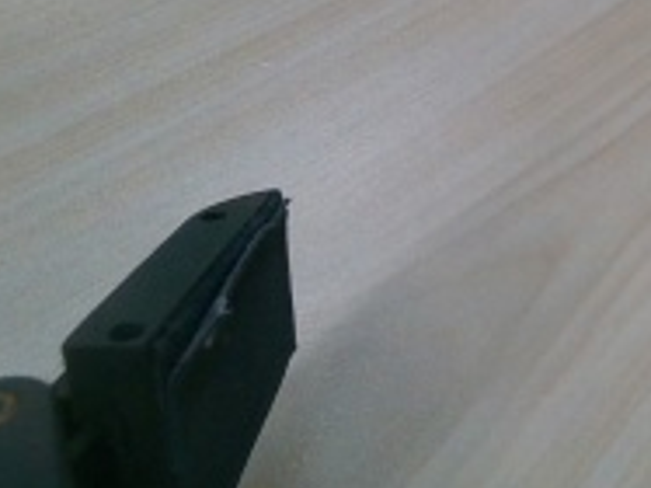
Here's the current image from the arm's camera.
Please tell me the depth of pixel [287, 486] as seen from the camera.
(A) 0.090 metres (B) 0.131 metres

(B)

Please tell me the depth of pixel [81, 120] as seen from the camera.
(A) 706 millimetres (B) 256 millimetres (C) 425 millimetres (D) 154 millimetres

(D)

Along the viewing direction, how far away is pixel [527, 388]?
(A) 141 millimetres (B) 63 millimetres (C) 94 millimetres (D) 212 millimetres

(A)

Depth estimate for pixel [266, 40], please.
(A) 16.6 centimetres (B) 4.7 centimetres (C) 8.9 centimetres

(A)

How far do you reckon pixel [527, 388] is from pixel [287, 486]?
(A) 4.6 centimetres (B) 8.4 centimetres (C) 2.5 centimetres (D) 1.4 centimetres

(A)

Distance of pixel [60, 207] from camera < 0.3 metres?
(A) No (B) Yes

(B)

